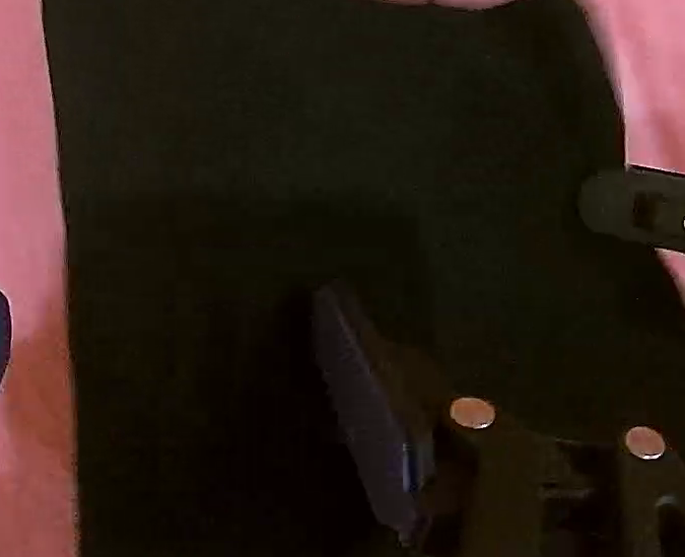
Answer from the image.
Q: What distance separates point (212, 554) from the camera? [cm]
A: Depth: 13.1 centimeters.
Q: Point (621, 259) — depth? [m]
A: Around 0.213 meters.
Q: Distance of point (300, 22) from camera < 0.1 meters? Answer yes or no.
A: No.
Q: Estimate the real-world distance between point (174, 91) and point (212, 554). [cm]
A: ~12.0 centimeters
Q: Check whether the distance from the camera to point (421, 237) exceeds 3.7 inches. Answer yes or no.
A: Yes.
